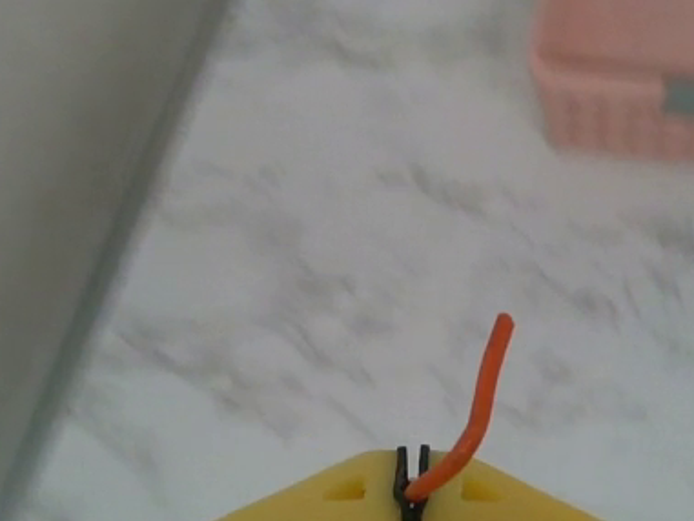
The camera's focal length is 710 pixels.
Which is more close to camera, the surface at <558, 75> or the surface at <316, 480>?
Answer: The surface at <316, 480>.
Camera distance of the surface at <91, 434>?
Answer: 40.7 centimeters.
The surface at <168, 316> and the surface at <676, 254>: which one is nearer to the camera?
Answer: The surface at <676, 254>.
